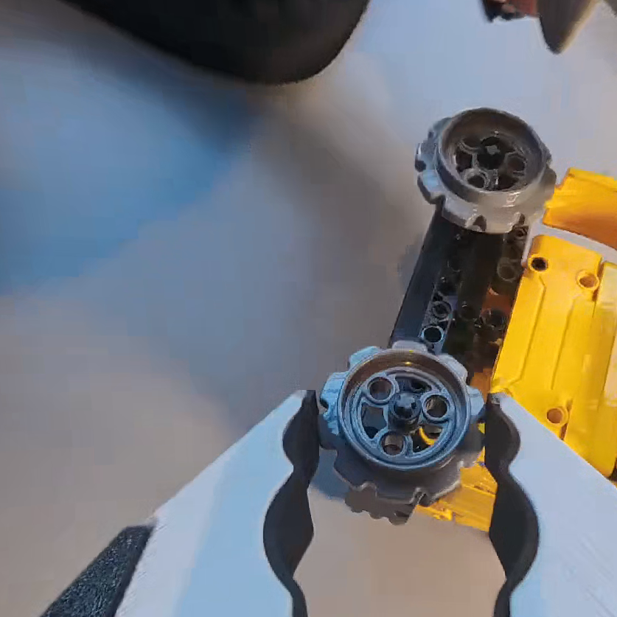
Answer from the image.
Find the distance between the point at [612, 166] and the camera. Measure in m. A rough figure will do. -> 0.31
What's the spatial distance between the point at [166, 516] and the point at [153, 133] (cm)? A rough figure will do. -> 23
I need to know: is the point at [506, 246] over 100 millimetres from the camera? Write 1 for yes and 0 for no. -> 1
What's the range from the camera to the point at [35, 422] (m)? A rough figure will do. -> 0.23
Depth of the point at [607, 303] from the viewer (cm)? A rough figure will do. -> 18
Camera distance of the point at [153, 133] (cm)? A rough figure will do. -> 30
